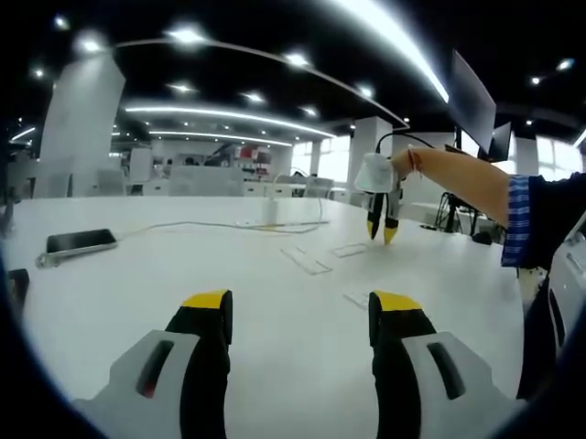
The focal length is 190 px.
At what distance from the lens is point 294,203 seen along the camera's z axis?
105.5 centimetres

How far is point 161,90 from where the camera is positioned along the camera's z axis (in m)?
2.714

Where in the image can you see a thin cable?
(220, 225)

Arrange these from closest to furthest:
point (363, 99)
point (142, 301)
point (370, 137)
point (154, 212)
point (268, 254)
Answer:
point (142, 301), point (268, 254), point (154, 212), point (363, 99), point (370, 137)

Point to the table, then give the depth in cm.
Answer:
(138, 274), 18.9 cm

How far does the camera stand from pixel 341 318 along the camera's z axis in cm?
17.5

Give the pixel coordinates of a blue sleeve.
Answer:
[516,219]

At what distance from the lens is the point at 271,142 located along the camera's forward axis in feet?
18.386

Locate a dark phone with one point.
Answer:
(81, 241)

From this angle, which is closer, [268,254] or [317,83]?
[268,254]

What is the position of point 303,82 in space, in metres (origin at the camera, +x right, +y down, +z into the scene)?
(0.073, -2.647, 3.193)

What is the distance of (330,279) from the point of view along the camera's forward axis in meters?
0.258

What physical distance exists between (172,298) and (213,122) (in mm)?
5835

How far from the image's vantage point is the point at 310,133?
5.803 m

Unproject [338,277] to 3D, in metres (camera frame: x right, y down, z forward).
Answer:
(0.055, 0.086, 0.265)

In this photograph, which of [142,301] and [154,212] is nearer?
[142,301]

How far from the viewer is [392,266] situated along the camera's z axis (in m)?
0.306

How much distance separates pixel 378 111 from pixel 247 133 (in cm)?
372.5

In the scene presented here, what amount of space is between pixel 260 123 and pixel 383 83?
375.3 cm

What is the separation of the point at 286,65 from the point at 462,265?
3.599m

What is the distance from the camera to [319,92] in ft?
11.637
